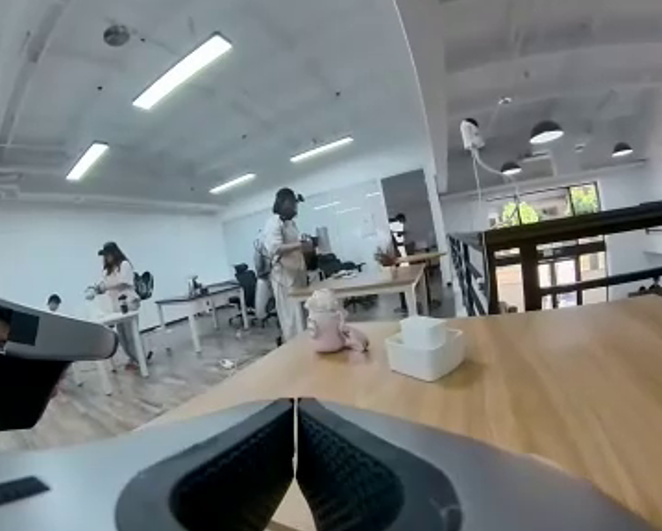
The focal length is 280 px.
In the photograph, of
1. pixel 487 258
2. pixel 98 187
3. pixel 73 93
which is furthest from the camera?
pixel 98 187

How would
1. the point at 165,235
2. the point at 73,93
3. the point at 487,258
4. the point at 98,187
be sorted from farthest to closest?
the point at 165,235, the point at 98,187, the point at 73,93, the point at 487,258

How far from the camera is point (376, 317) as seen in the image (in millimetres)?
4065

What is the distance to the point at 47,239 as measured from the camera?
3.396 meters

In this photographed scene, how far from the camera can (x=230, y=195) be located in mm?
6384

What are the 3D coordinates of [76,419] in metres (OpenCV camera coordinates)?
(-2.125, 1.323, 1.627)

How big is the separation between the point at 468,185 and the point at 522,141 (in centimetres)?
181.5

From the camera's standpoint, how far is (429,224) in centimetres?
509.2

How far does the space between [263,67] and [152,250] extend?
4074mm

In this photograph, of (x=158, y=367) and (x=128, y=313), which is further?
(x=158, y=367)

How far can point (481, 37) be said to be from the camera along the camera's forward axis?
295.1 cm

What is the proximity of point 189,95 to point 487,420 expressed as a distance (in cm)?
472.3

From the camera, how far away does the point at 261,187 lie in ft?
20.406

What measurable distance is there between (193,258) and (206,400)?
19.318 feet

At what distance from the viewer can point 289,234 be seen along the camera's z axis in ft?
8.162

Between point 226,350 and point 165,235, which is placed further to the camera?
point 165,235

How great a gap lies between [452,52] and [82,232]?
265.43 inches

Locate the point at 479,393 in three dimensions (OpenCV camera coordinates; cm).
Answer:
(26.1, 21.7, 43.7)

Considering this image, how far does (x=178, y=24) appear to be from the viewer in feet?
7.054

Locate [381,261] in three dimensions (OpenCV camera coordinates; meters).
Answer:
(0.407, -0.030, 2.234)

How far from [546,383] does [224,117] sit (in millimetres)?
5242

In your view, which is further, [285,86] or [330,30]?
[285,86]

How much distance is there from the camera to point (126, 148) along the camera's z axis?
4169 mm
